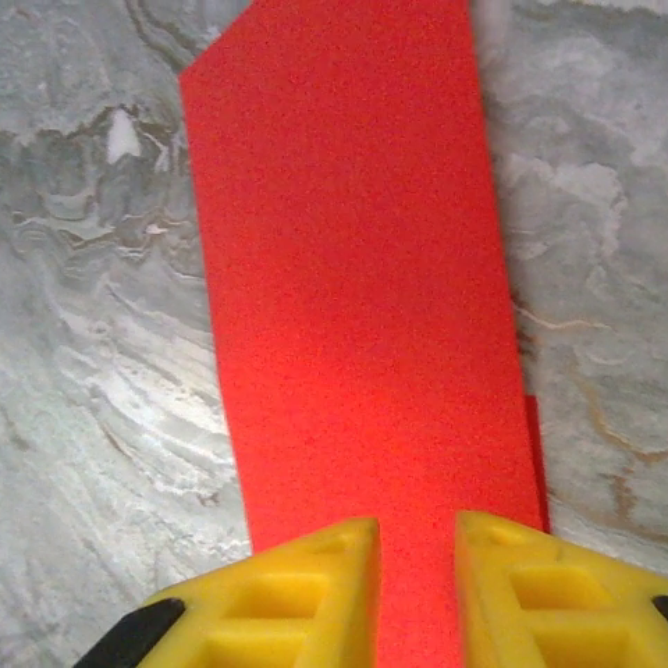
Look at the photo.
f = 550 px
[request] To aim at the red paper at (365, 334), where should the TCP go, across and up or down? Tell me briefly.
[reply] Move 1.2 centimetres left and 1.6 centimetres up to align with the red paper at (365, 334).
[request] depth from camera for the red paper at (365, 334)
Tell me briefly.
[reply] I'd estimate 13.0 centimetres.
